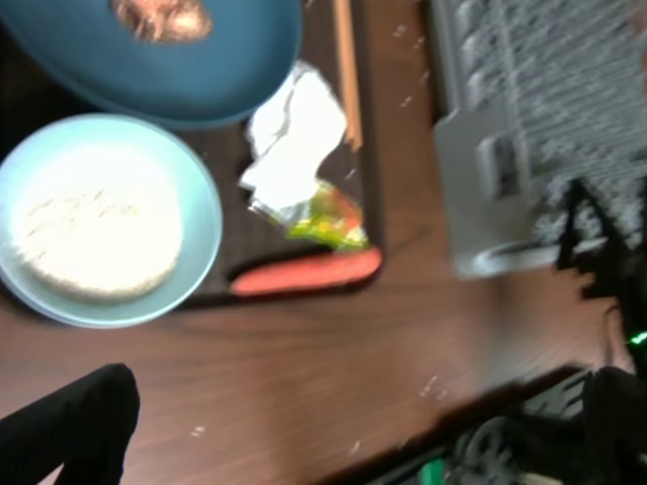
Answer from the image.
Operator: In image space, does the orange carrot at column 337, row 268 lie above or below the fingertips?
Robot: above
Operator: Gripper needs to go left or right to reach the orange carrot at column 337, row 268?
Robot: left
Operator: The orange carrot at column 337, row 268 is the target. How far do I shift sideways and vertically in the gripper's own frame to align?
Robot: 22 millimeters left; 128 millimeters down
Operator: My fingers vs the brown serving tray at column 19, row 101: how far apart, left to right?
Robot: 209 millimeters left
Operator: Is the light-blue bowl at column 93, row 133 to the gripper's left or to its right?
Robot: left
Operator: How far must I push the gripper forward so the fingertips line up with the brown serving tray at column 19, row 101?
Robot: 216 millimeters
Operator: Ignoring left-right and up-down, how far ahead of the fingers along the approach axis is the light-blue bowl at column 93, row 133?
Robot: 200 millimeters
